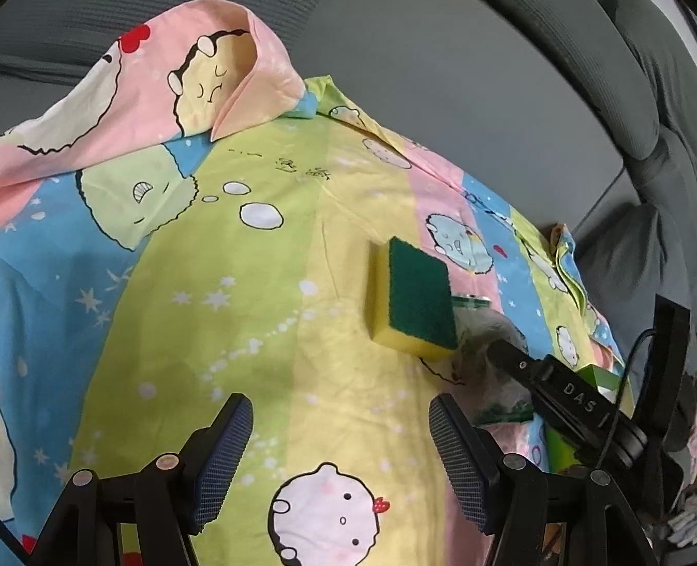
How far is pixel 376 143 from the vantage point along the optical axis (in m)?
0.43

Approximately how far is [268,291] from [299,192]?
0.11 meters

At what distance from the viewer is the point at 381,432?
0.603 feet

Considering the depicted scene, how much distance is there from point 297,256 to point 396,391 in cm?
12.0

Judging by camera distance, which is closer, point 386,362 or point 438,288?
point 386,362

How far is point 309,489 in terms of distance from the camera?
144mm

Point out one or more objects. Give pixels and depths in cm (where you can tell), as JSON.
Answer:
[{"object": "grey sofa", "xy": [656, 91]}, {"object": "cartoon sheet", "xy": [139, 298], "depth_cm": 16.3}]

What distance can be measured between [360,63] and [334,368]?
434 millimetres

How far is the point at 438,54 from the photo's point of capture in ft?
1.26

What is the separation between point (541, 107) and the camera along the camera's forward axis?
42.6 centimetres

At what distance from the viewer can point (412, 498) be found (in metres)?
0.17

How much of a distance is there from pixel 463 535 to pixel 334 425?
0.431ft

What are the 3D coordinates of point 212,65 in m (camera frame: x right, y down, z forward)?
(-0.123, -0.206, 0.227)

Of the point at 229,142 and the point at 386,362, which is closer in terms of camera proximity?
the point at 386,362

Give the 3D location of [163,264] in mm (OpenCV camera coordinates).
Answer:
(-119, -14, 183)

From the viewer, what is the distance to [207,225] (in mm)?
213

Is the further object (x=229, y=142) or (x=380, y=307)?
(x=229, y=142)

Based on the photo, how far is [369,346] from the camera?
0.22 metres
